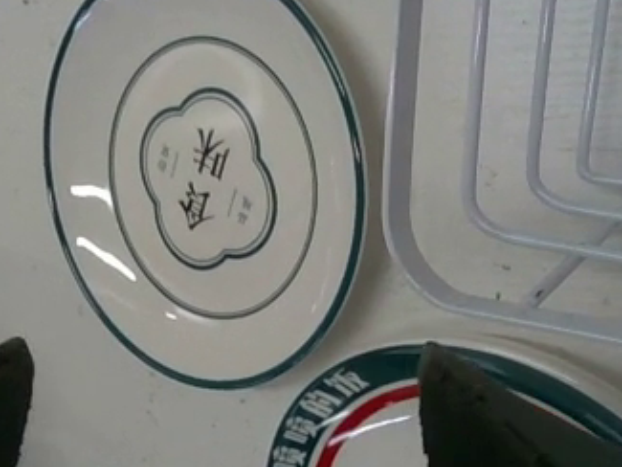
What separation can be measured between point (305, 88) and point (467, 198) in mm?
88

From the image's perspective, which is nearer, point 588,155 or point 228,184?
point 588,155

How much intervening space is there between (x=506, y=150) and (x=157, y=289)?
196 mm

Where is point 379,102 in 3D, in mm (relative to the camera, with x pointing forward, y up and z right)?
(303, 51, 27)

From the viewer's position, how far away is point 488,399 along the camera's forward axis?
0.112 meters

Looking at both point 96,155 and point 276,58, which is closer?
point 276,58

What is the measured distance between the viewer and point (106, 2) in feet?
1.161

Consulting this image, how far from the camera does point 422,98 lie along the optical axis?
0.292 metres

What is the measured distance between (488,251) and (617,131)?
2.43 inches

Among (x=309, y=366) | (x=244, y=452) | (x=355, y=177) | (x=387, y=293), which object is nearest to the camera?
(x=355, y=177)

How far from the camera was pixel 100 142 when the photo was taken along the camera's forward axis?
0.394m

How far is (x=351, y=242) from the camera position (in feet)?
0.983

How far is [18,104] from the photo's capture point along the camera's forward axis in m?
0.445

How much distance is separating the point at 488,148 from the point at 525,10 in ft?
0.159

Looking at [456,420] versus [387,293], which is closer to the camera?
[456,420]

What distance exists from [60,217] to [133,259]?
0.049 metres

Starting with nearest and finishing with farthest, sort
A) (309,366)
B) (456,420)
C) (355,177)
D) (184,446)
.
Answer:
(456,420)
(355,177)
(309,366)
(184,446)

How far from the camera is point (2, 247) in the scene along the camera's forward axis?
0.482 metres

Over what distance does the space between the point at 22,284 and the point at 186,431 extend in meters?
0.159

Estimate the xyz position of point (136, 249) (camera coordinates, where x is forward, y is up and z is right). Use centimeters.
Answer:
(39.7, -0.9, -9.4)

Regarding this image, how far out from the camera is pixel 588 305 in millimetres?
269

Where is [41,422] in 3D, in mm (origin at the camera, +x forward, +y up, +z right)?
(492, -128, -184)

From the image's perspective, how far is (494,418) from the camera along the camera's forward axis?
104mm
